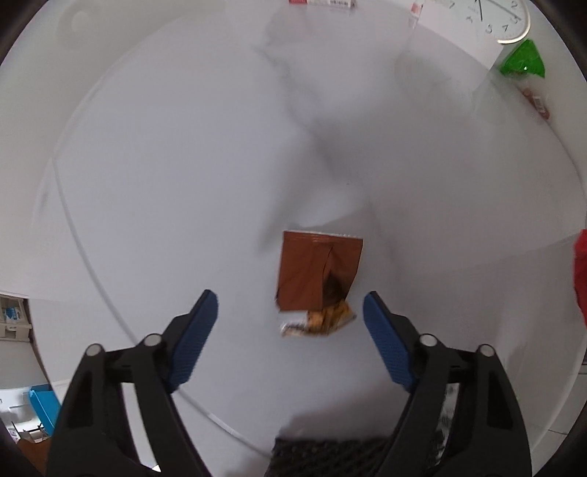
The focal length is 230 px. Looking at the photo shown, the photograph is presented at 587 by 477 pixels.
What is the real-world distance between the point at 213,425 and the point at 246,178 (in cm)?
18.8

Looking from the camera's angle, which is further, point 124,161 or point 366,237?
point 124,161

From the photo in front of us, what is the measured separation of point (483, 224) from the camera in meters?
0.146

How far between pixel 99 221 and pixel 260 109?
0.607ft

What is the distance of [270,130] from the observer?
0.171 m

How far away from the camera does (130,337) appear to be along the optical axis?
0.134 meters

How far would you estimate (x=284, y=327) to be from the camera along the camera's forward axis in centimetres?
13.5

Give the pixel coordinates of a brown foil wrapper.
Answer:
(319, 271)

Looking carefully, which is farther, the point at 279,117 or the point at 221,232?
the point at 279,117

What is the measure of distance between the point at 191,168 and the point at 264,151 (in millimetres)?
61

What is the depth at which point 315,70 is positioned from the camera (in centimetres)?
19.2

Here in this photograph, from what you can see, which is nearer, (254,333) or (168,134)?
(254,333)

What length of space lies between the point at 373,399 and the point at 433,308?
0.077 m

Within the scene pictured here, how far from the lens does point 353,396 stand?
12.1 centimetres

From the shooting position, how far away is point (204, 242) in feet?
0.493

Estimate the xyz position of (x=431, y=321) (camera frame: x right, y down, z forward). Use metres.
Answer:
(0.102, 0.060, 0.131)

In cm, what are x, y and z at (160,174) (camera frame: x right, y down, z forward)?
(-11.1, -5.5, 16.6)

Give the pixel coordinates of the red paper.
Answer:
(579, 271)

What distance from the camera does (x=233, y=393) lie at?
0.124 m

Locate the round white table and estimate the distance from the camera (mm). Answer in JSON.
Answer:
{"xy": [165, 165], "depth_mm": 168}
